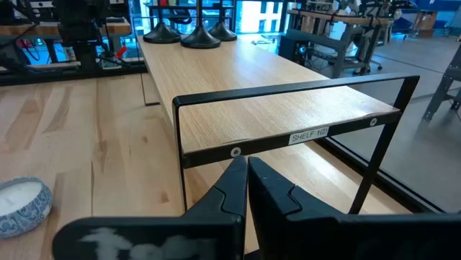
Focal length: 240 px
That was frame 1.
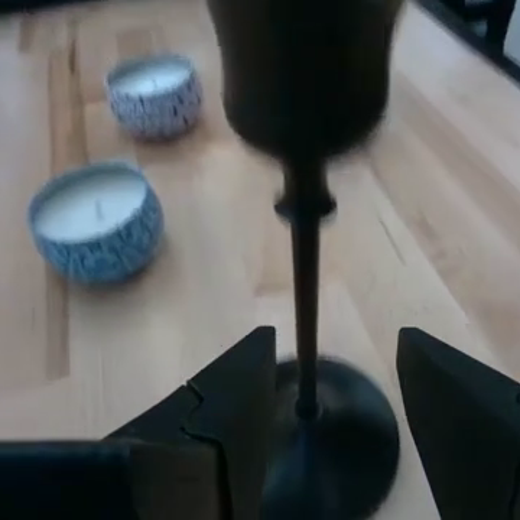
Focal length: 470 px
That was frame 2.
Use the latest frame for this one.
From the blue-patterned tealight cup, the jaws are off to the right as seen in the photo.
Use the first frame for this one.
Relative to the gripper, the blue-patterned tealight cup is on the left.
